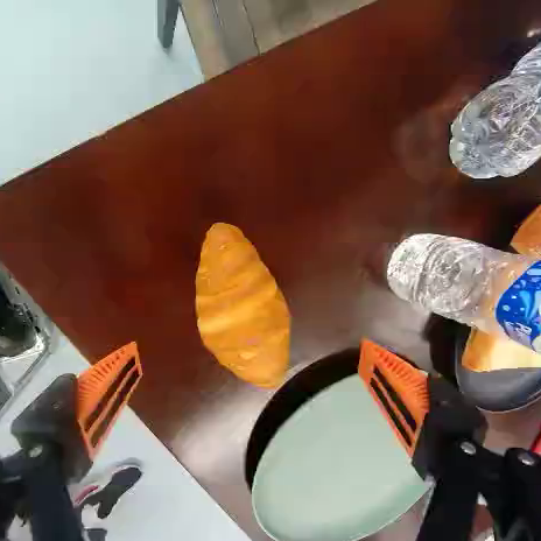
<question>Estimate the camera-relative 3D coordinates of the croissant. Units: metres. Axes: x right, y down, z forward.</question>
<answer>(-0.005, 0.012, 0.186)</answer>
<question>Compute the position of the bottle relative to the camera in metres. Axis convention: x right, y down, z forward.</question>
<answer>(0.180, -0.115, 0.185)</answer>
